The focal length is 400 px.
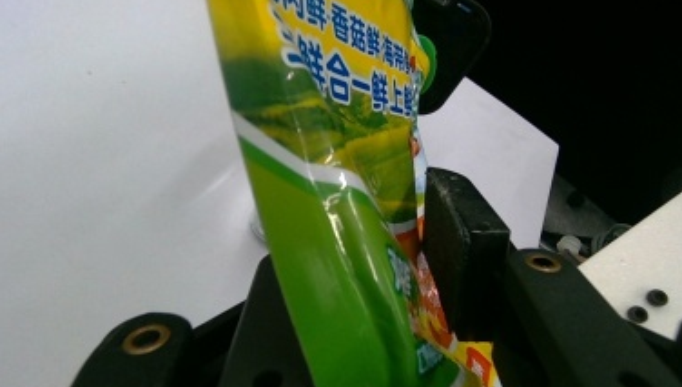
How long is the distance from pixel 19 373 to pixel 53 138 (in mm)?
137

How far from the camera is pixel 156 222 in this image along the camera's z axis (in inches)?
9.69

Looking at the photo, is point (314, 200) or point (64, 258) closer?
point (314, 200)

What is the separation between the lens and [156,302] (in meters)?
0.222

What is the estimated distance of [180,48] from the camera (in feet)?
1.082

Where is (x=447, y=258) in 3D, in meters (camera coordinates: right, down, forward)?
(0.023, 0.014, 0.083)

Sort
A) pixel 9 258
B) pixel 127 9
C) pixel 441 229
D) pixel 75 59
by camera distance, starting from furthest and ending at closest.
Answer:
pixel 127 9 > pixel 75 59 > pixel 9 258 > pixel 441 229

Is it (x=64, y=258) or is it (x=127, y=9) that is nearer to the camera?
(x=64, y=258)

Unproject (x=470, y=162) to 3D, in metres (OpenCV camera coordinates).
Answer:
(0.129, -0.031, 0.389)

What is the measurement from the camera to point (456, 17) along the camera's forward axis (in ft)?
0.681

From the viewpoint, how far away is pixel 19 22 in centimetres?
28.6

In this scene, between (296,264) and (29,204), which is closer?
(296,264)

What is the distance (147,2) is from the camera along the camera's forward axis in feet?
1.129

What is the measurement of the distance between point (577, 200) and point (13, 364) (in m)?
1.649

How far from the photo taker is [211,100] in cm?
31.2

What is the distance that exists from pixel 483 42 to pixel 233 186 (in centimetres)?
18.4

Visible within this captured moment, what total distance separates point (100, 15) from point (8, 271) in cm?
21.5

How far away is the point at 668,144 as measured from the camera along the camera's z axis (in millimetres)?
1005

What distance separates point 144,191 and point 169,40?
0.485ft

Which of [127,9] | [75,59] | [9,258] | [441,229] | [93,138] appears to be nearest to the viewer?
[441,229]

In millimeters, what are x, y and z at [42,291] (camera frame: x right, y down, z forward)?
(-153, 50, 205)

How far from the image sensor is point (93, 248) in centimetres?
22.5

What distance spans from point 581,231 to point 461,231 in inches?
61.57
